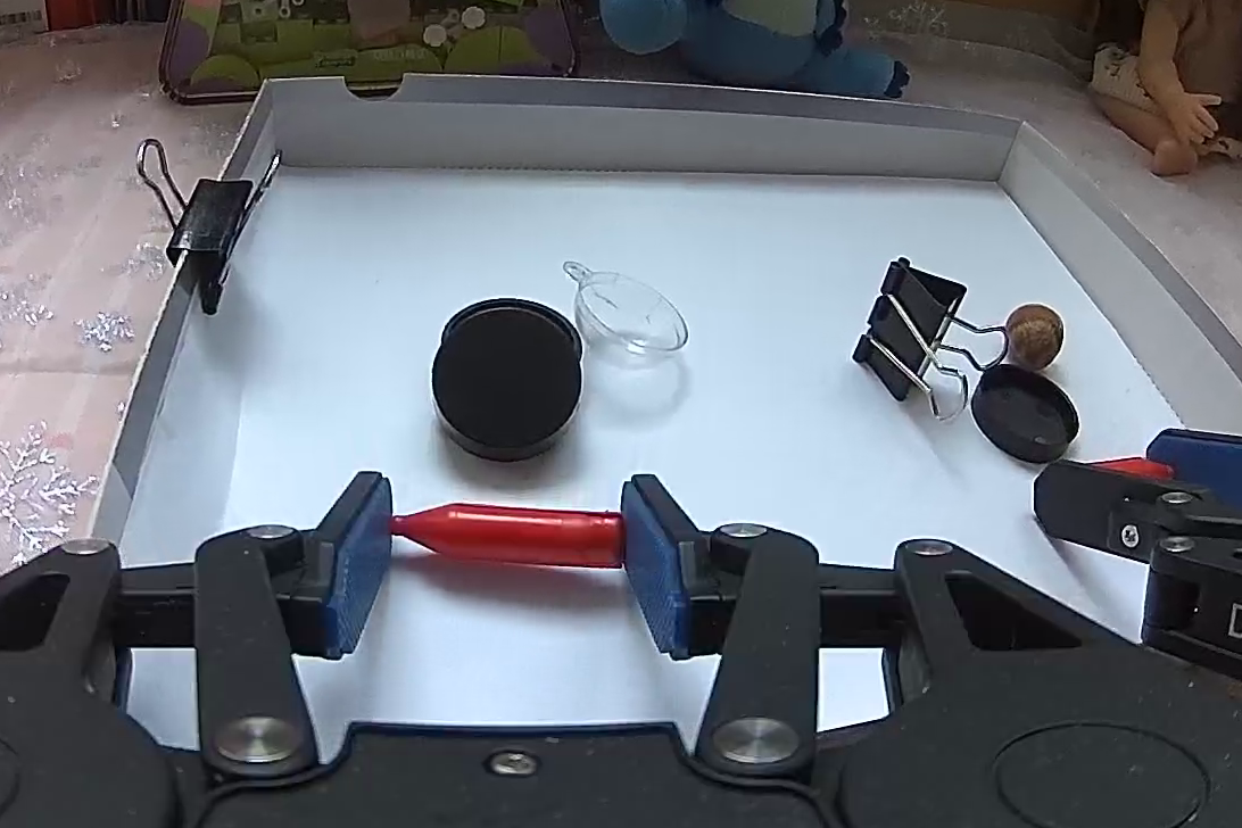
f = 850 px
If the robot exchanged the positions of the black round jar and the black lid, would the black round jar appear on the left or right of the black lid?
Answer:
right
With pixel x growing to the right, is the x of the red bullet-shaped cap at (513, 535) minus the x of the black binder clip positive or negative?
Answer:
negative
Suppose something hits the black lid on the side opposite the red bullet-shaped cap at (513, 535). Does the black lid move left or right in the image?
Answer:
left
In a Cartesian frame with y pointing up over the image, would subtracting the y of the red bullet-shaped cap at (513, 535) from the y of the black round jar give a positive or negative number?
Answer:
positive
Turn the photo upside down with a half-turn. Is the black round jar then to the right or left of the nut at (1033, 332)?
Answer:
right
